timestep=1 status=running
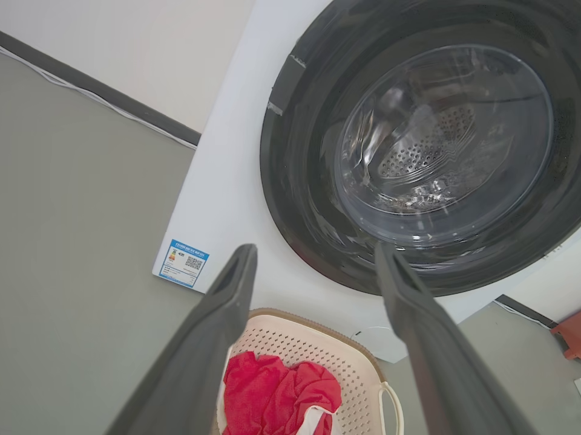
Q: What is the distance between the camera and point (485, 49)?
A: 34.3 centimetres
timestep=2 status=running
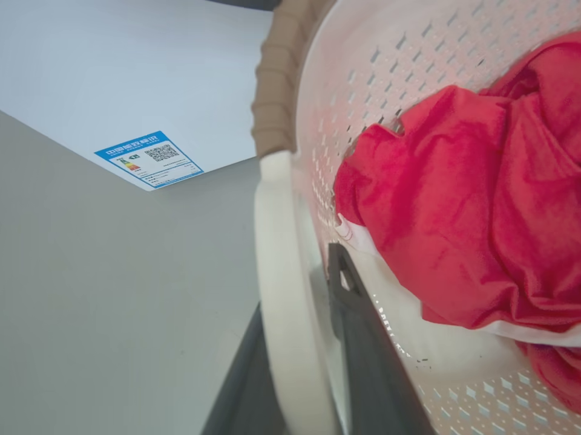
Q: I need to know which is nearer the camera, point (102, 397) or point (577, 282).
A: Point (577, 282)
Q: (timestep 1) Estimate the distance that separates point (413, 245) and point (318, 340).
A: 27.0 centimetres
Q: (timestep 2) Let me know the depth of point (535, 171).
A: 16.7 centimetres
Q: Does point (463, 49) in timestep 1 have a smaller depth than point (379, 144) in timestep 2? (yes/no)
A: No
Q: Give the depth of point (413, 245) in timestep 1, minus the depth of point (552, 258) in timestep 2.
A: 37.2 centimetres
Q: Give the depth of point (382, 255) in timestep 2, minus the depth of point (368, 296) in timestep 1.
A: -43.4 centimetres
